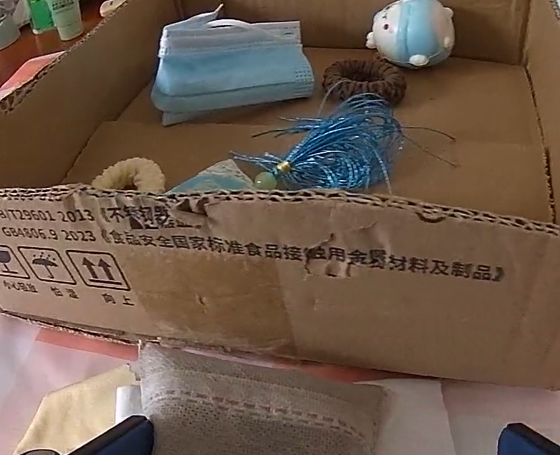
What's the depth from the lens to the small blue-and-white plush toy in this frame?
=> approx. 0.288 m
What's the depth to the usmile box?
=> I can't tell, because I don't see any usmile box.
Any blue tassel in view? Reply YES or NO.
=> YES
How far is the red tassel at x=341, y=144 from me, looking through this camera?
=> I can't answer that: there isn't a red tassel in the photo.
